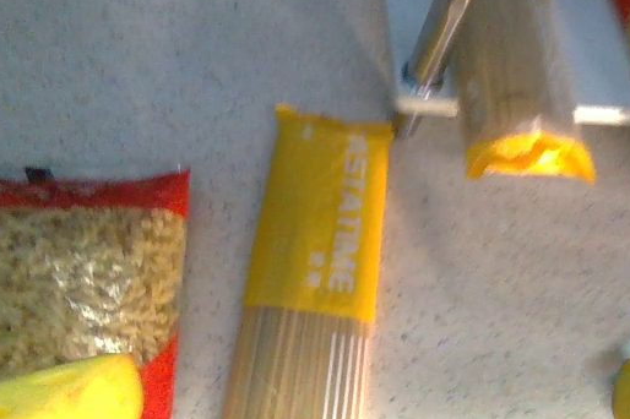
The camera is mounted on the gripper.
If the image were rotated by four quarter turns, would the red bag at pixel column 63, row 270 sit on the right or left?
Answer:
left
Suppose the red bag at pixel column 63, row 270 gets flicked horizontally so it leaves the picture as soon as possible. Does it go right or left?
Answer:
left
